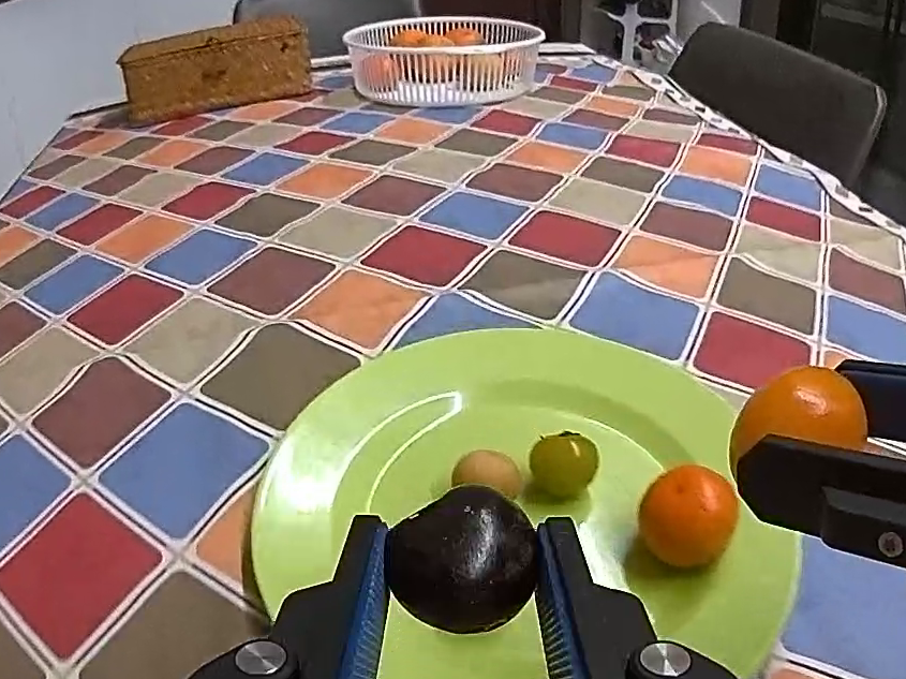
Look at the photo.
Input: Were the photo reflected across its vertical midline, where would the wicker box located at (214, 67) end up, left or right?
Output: Right.
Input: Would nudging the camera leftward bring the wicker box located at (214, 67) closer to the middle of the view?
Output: Yes.
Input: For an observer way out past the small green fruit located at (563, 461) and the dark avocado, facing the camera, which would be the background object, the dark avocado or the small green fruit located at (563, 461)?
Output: The dark avocado.
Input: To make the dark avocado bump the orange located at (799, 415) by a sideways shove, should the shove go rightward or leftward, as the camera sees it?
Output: Rightward.
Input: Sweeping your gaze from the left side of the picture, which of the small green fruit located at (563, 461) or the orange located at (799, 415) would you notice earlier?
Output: The small green fruit.
